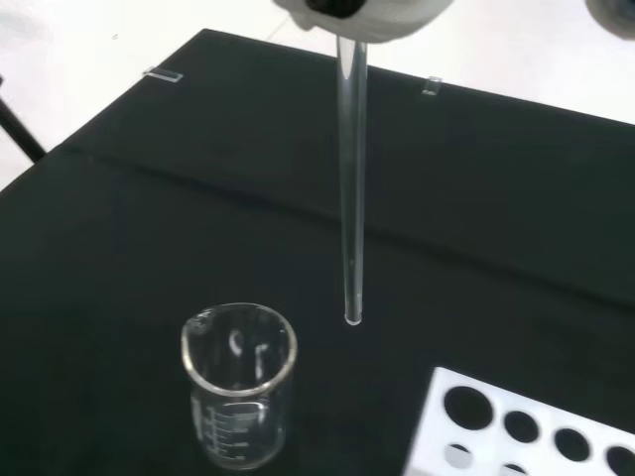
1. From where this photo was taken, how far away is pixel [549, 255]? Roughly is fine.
It's about 60 cm away.
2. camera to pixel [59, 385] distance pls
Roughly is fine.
45 cm from the camera.
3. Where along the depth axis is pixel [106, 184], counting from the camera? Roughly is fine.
62 cm.
